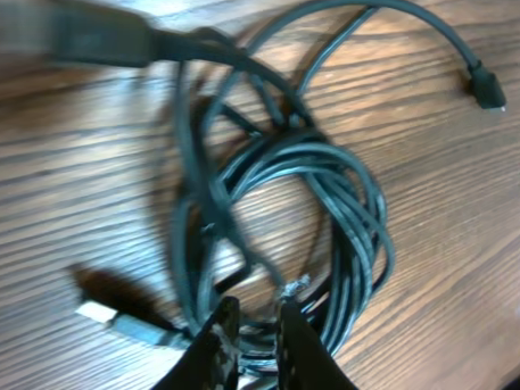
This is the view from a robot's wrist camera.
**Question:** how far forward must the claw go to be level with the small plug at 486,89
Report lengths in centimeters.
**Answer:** 12.3 centimeters

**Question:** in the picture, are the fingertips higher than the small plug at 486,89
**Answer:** no

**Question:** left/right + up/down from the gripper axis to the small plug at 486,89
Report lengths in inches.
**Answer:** right 4.6 inches / up 1.3 inches

